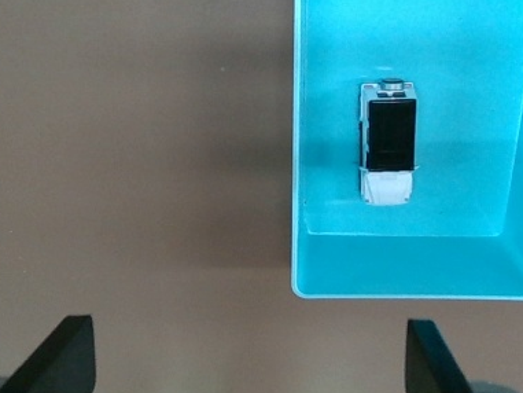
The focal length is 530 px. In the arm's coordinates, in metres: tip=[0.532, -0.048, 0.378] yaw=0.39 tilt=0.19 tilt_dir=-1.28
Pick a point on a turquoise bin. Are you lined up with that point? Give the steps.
Turquoise bin: at (489, 17)
Spot straight below the gripper: (282, 84)
Gap right in the picture ≈ 0.197 m
Gap up in the picture ≈ 0.065 m
Picture right, in the arm's axes = (cos(yaw), sin(yaw)) = (cos(0.39), sin(0.39)) = (0.925, 0.380)
Picture up, in the arm's axes = (-sin(yaw), cos(yaw)) = (-0.380, 0.925)
Move = gap right × picture right + gap up × picture up = 0.197 × (0.925, 0.380) + 0.065 × (-0.380, 0.925) = (0.158, 0.135) m
Target = tip + move = (0.532, -0.048) + (0.158, 0.135) = (0.690, 0.087) m
Length of the move = √(0.158² + 0.135²) = 0.208 m
Lined up (within 0.02 m)? 0.208 ≥ 0.02, so no
